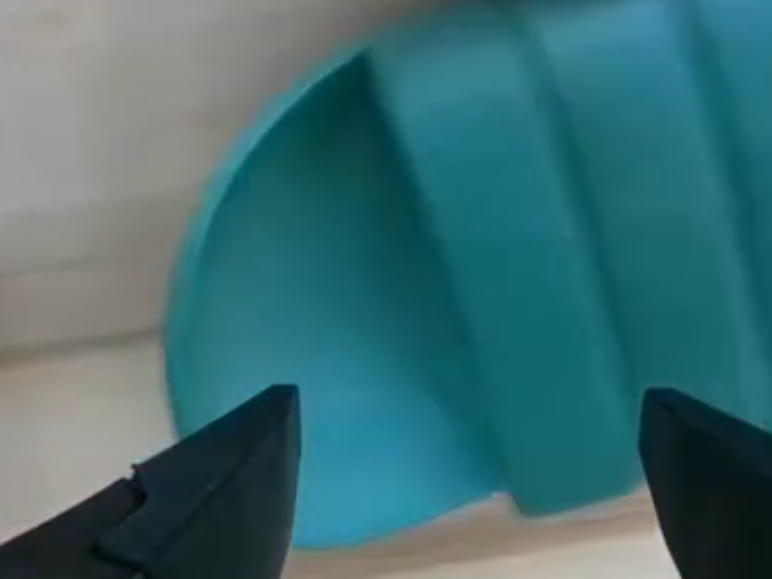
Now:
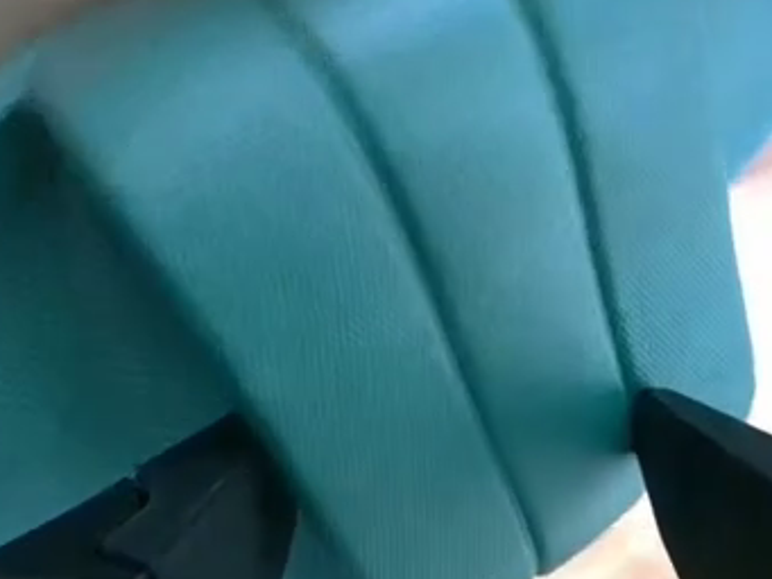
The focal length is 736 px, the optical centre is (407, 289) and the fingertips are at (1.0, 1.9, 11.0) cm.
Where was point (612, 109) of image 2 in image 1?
[771, 139]
